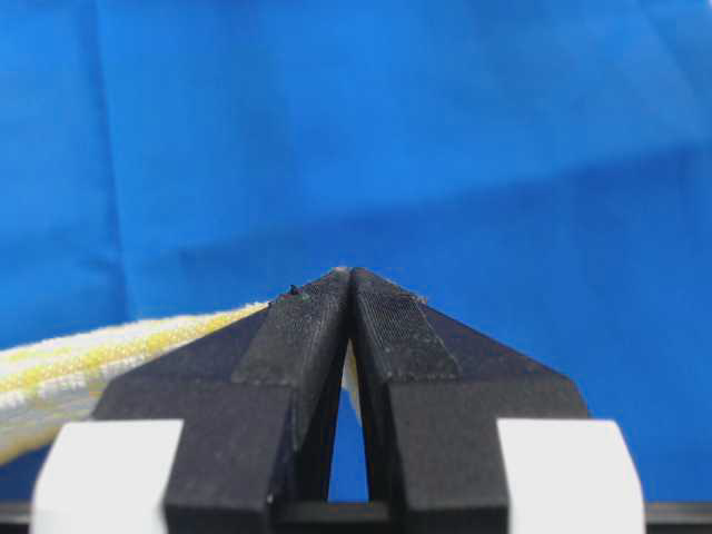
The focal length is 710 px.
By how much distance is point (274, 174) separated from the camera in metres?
0.31

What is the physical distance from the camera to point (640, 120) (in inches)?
12.65

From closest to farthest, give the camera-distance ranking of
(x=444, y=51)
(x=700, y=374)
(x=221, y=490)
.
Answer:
(x=221, y=490), (x=700, y=374), (x=444, y=51)

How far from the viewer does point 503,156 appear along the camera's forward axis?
0.32 metres

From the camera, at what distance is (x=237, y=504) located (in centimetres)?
7.3

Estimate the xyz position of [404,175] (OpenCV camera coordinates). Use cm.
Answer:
(2.7, -3.9, 31.2)

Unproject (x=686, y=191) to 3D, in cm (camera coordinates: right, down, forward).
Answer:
(14.9, -3.1, 30.6)

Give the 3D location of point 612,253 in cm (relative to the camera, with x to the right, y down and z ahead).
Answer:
(11.2, -0.4, 29.5)

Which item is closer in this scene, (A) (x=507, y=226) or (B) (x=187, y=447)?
(B) (x=187, y=447)

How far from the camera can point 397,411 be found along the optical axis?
92mm

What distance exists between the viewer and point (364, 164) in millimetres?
315

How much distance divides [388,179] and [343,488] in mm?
132

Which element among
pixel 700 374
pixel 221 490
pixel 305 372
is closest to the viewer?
pixel 221 490

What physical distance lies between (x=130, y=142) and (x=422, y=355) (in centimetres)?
25.1

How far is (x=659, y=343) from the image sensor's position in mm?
279

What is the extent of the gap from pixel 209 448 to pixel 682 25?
347mm

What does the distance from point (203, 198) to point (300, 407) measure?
0.23 m

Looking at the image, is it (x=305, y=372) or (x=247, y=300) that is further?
(x=247, y=300)

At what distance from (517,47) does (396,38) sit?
58 millimetres

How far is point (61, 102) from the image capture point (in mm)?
330

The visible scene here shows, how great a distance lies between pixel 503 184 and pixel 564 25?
0.10m

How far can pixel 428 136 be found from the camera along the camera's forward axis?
1.051ft

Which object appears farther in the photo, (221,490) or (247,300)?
(247,300)
